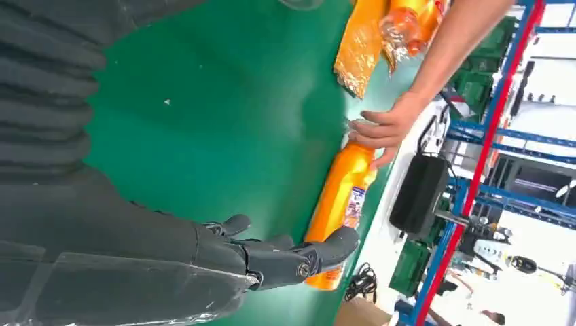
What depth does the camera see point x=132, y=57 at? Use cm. Roughly 22.0cm
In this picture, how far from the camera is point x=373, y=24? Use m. Roughly 0.478m
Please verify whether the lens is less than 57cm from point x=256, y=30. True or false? True
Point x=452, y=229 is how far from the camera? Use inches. Roughly 74.0in
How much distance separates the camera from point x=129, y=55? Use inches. Roughly 8.6in
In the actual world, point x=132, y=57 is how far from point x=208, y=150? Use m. Roughly 0.110m
